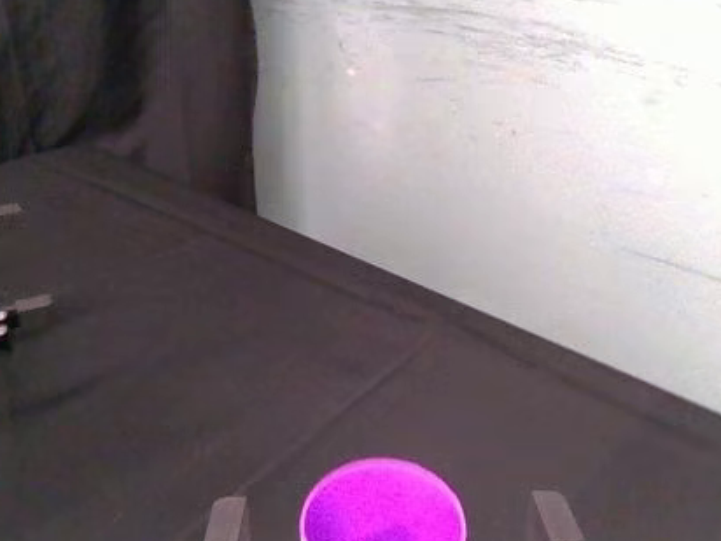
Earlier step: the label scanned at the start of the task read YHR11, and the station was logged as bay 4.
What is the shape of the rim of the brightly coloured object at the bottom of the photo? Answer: Round
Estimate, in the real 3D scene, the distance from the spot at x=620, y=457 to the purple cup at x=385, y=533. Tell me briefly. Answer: Somewhere around 197 mm.
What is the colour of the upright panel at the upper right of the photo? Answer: White or pale grey
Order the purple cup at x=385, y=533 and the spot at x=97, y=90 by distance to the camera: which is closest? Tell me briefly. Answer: The purple cup at x=385, y=533 is closer to the camera.
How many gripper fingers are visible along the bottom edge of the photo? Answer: There are two gripper fingers along the bottom edge.
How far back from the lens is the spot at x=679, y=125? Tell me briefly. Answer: 649 mm from the camera.
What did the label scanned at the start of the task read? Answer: The scanned label read YHR11.
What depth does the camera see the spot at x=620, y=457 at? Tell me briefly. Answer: 415 mm from the camera.
